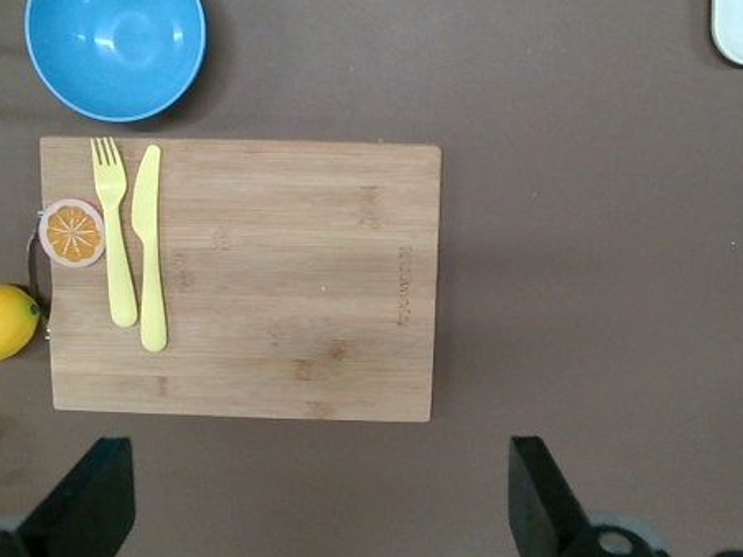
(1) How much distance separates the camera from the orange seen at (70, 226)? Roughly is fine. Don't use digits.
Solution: Fifty-three centimetres.
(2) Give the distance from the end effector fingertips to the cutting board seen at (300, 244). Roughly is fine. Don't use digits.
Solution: Thirty-seven centimetres.
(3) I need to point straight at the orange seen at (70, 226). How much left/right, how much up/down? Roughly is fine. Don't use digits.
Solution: Twenty-three centimetres left, two centimetres up.
